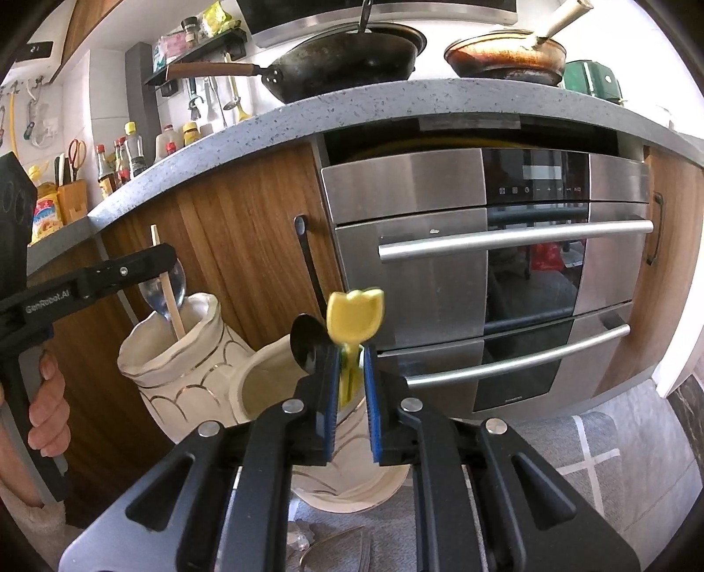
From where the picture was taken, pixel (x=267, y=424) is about 7.1 centimetres away.
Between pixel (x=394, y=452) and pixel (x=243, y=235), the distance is 34.9 centimetres.
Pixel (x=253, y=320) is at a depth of 42.2 centimetres.
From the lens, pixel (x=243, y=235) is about 35.2 centimetres away.
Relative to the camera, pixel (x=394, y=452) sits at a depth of 6.7 centimetres.
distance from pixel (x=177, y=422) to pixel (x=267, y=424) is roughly 10.0 centimetres
